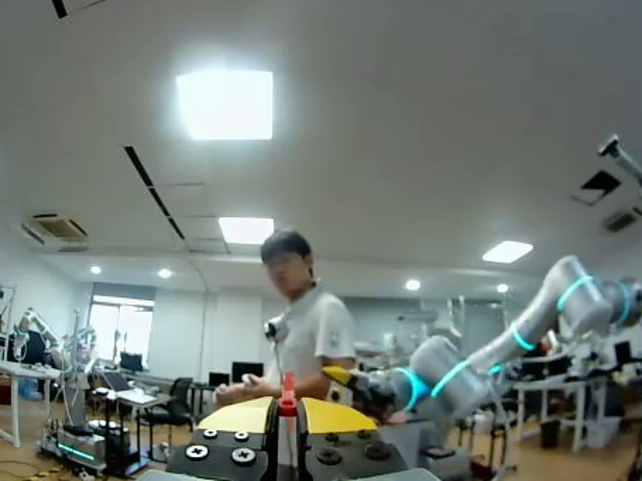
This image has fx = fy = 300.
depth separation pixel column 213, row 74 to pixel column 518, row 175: 3.0ft
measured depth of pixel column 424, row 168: 8.0ft
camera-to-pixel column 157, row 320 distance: 15.3ft
